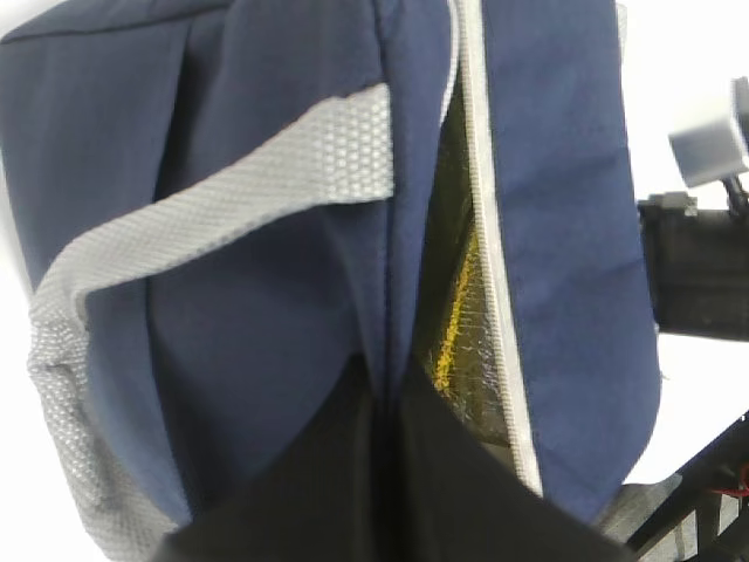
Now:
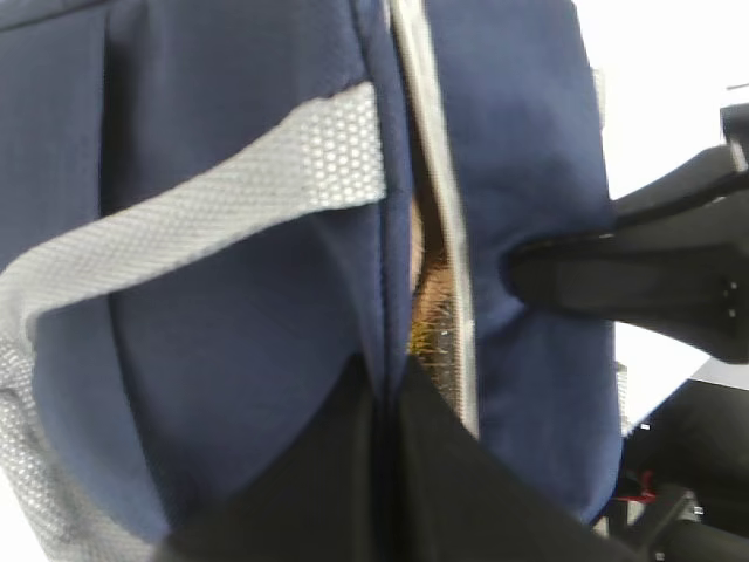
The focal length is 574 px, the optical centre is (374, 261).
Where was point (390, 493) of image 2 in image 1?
on the gripper
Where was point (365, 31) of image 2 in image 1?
moved
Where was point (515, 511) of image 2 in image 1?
on the gripper
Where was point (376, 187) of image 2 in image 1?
moved
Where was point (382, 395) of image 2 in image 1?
on the gripper
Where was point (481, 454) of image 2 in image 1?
on the gripper
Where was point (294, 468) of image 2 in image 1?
on the gripper
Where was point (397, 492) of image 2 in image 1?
on the gripper
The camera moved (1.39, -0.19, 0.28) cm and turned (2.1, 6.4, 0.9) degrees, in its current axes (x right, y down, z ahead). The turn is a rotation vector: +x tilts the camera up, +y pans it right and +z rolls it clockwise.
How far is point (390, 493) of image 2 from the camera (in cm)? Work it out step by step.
Same point in image 1: it moves with the camera, so can't triangulate
Estimated depth: about 9.8 cm
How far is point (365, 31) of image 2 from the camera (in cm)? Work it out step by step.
Same point in image 1: it moved, so can't triangulate
Estimated depth: about 10.1 cm
